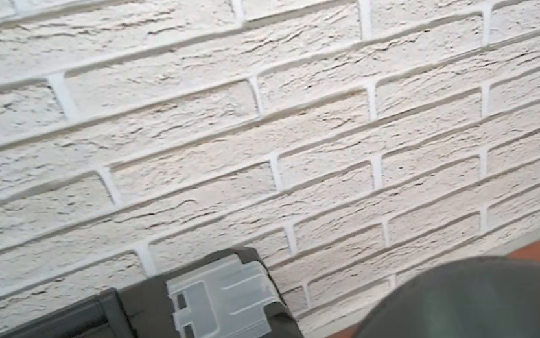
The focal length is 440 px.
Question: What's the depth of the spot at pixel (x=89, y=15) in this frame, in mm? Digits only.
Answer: 434

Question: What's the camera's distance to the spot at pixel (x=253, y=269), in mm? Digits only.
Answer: 475

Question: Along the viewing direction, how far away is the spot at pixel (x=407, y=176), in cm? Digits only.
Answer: 59.5

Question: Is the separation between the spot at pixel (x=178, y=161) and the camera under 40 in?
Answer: Yes

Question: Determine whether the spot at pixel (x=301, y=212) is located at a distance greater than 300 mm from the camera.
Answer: Yes

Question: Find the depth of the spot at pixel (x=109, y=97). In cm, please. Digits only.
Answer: 46.4

